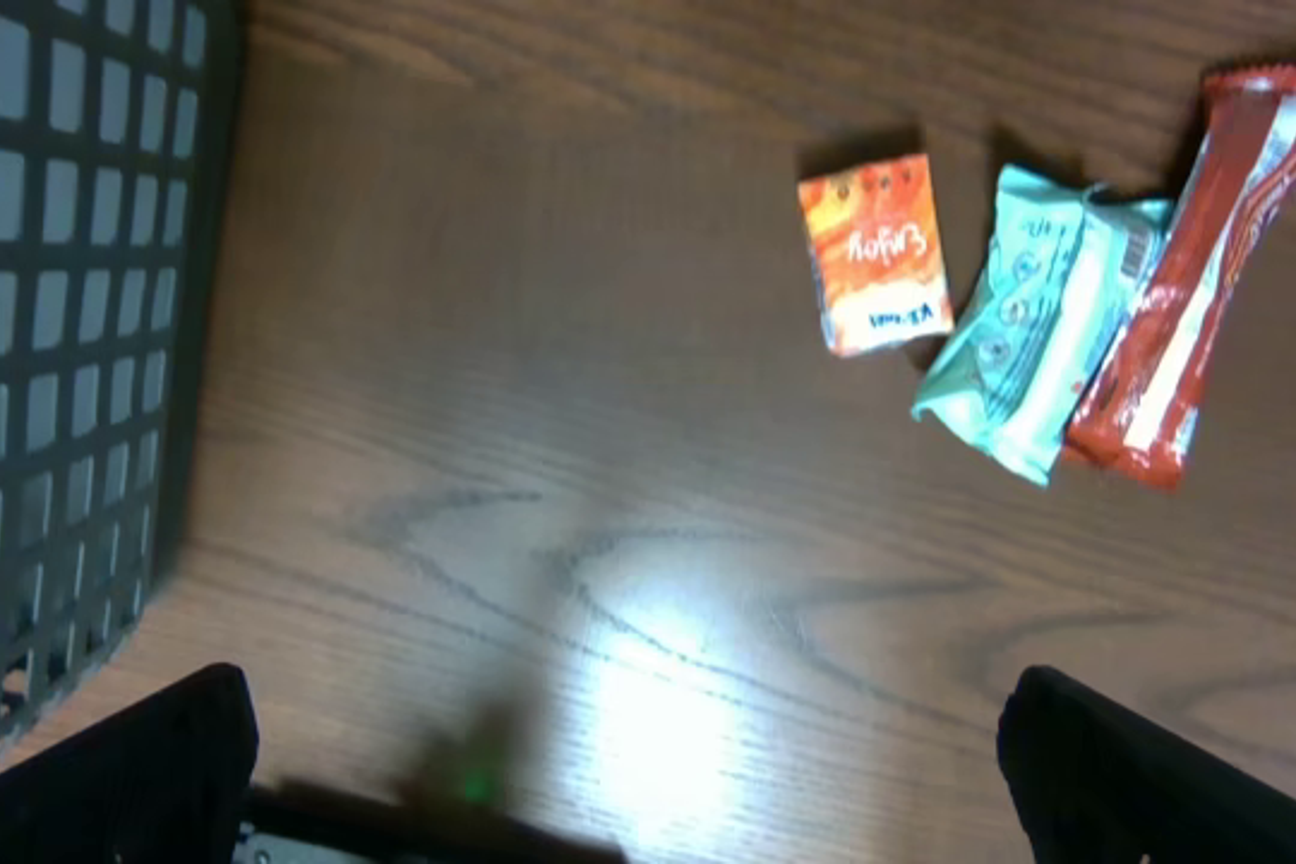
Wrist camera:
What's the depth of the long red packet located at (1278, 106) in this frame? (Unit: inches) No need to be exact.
Approx. 12 inches
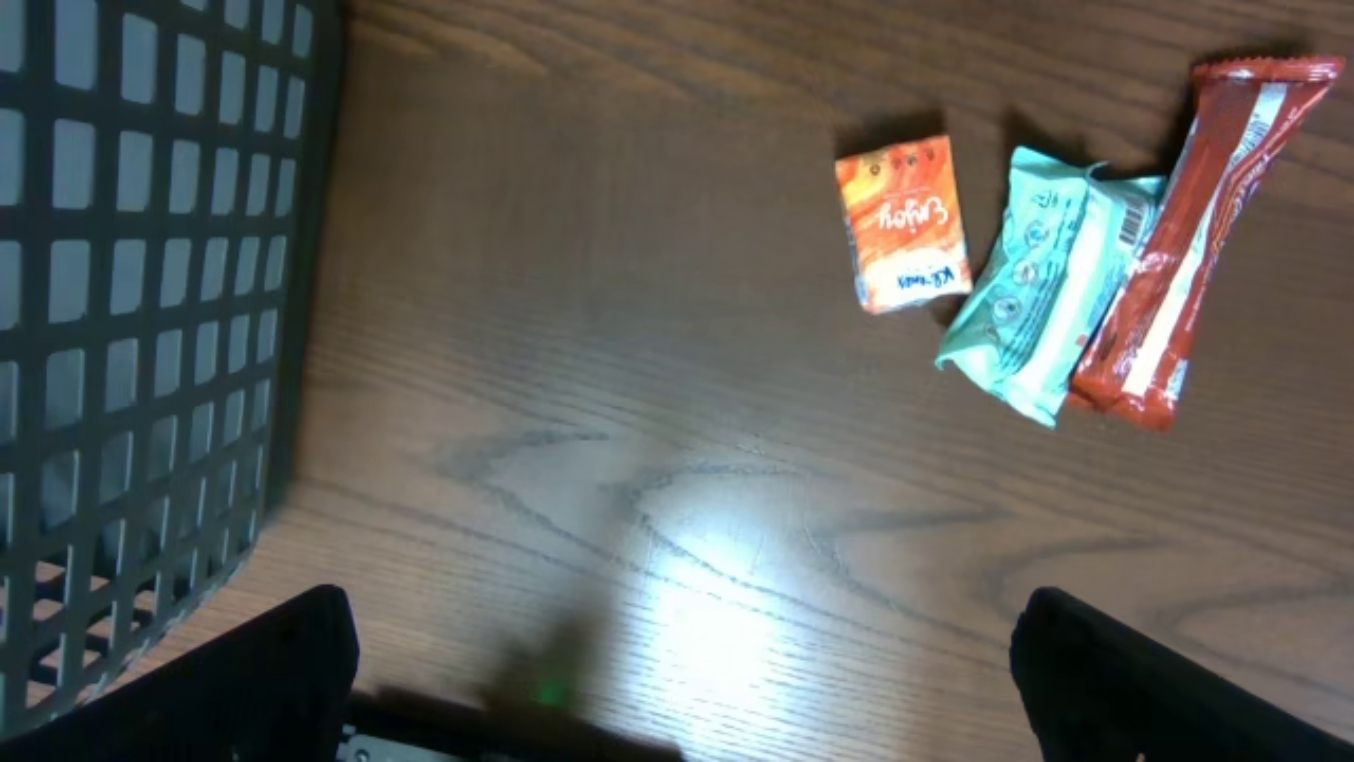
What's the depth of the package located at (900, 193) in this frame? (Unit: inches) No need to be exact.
Approx. 12 inches
